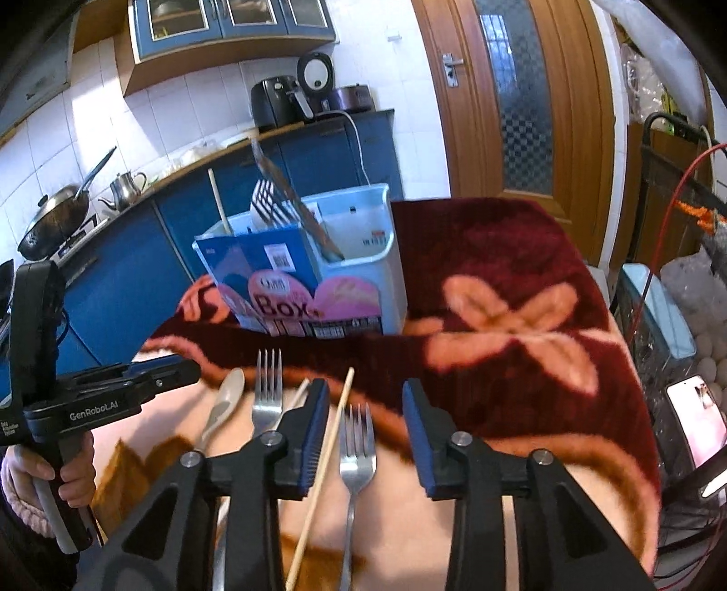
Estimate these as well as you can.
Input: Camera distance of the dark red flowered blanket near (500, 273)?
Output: 10.4 in.
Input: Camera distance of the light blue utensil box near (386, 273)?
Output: 8.2 in.
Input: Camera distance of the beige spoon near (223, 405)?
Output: 8.2 in.
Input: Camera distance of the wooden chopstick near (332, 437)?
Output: 6.9 in.
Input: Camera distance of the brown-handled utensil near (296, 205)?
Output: 6.4 in.
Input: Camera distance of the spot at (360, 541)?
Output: 4.6 in.
